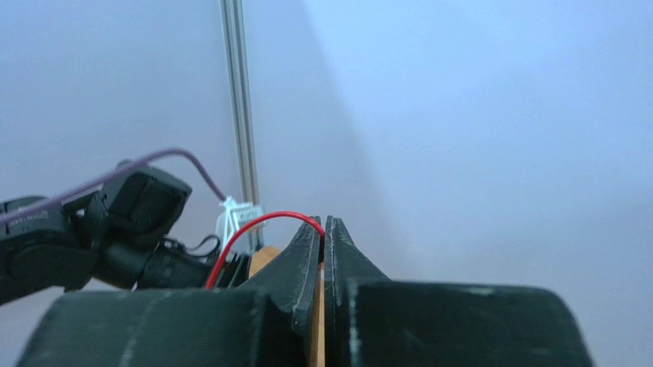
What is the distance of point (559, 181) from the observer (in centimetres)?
43.7

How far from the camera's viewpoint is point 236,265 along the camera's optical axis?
368mm

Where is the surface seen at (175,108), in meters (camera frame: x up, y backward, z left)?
(0.148, -0.706, 0.298)

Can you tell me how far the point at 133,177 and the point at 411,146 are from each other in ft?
1.295

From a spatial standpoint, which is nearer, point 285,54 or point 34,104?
point 34,104

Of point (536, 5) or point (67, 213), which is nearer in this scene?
point (67, 213)

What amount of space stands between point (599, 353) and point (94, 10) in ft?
2.894

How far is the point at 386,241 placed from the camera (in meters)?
0.674

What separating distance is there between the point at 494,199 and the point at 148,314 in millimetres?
529

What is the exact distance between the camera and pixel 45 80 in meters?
0.537

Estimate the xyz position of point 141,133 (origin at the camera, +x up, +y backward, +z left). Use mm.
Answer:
(95, -672, 349)

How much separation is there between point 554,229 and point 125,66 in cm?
70.4

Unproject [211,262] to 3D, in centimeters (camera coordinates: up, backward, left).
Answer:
(-8.0, -36.5, 11.8)

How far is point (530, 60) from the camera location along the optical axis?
1.356 feet

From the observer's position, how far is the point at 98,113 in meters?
0.606

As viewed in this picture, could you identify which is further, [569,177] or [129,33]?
[129,33]

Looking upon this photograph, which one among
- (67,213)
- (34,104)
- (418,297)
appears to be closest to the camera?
(418,297)

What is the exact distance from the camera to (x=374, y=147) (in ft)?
2.007

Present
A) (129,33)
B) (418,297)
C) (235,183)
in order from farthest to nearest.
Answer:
(235,183) > (129,33) > (418,297)

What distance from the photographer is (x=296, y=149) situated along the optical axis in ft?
2.483

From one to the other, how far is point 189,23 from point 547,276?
0.724 metres

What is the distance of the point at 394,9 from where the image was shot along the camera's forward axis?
502 mm

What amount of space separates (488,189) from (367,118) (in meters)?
0.219
